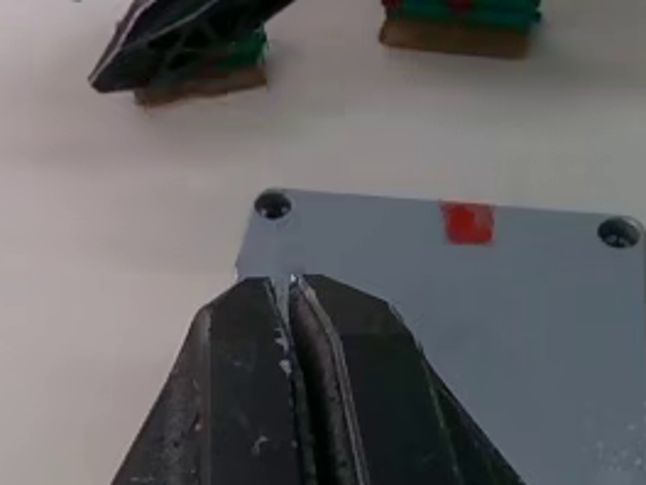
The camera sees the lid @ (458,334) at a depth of 7.0 inches.
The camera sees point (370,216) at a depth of 7.7 inches.
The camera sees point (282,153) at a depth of 11.2 inches.
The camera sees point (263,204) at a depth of 7.9 inches.
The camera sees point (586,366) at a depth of 6.8 inches.
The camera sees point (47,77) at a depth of 12.4 inches.
